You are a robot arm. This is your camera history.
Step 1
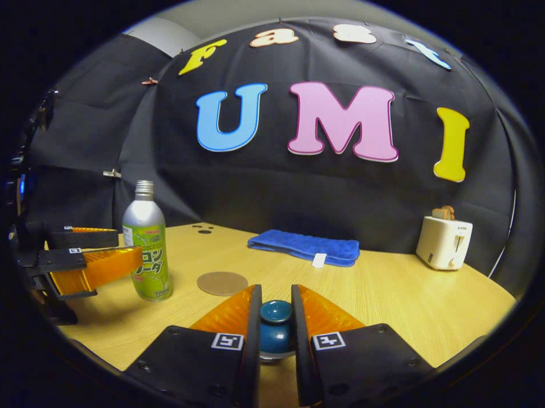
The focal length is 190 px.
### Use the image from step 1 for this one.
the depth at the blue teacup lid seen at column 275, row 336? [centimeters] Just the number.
8.2

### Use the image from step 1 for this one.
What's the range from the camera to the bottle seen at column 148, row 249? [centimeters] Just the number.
18.6

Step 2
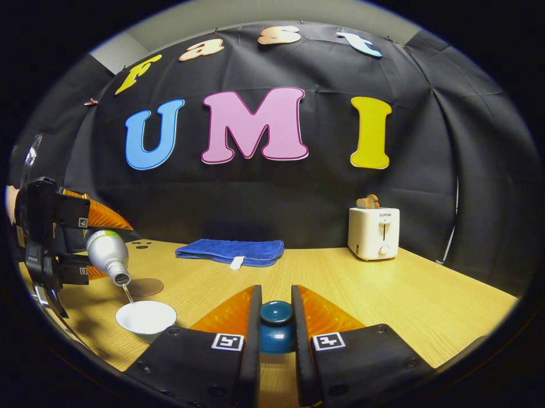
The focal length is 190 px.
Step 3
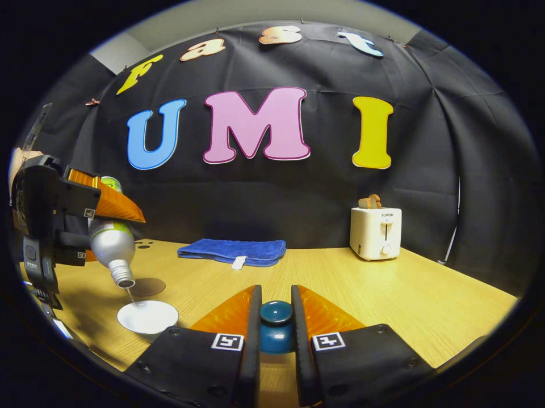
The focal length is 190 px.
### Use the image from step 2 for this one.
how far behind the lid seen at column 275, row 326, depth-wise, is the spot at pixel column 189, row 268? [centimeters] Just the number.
36.3

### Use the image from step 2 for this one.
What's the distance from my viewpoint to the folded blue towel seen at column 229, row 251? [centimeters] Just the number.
58.7

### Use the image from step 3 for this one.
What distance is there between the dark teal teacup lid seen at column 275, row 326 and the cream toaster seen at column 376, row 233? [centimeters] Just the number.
44.8

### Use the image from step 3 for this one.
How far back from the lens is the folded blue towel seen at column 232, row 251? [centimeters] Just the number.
59.0

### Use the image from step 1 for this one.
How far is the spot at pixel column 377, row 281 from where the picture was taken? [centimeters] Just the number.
34.4

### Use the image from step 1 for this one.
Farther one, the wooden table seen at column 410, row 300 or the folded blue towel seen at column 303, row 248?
folded blue towel

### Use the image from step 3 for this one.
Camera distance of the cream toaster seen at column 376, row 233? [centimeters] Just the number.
43.5

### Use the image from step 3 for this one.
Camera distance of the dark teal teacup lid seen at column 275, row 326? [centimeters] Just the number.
8.9

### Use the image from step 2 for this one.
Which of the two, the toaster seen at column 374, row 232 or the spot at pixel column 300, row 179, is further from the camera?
spot at pixel column 300, row 179

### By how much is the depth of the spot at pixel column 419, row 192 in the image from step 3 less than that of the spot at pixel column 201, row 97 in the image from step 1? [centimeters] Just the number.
14.8

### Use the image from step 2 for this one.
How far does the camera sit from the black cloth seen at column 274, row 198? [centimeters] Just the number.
64.8

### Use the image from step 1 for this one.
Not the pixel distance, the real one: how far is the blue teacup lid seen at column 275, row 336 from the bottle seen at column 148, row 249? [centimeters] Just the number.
19.2

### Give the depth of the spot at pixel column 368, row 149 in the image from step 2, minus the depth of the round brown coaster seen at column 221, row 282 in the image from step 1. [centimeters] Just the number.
24.5

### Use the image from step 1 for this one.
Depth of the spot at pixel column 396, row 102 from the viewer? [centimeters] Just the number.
43.6

